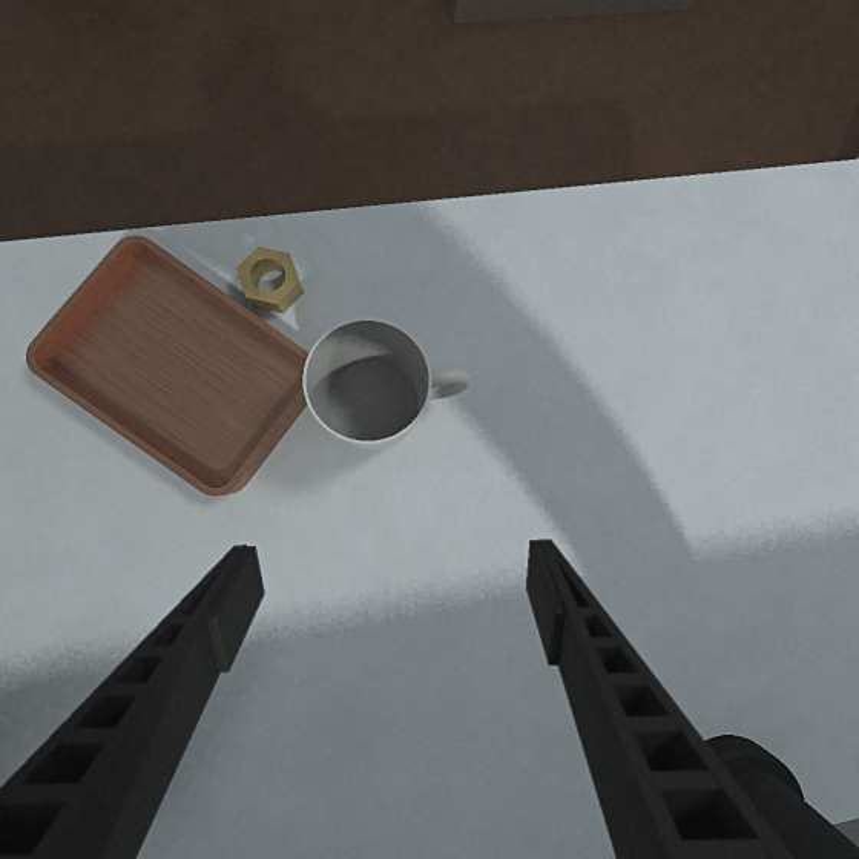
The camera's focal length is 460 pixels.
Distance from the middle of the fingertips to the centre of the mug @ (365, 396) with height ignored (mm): 77 mm
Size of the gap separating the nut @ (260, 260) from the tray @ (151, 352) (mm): 6 mm
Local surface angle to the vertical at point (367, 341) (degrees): 0°
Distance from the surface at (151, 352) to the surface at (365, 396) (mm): 156 mm
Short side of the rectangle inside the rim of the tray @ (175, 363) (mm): 108 mm
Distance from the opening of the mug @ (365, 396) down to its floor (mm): 88 mm
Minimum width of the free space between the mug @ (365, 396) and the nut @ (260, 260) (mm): 61 mm
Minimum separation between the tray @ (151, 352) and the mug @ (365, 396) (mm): 7 mm
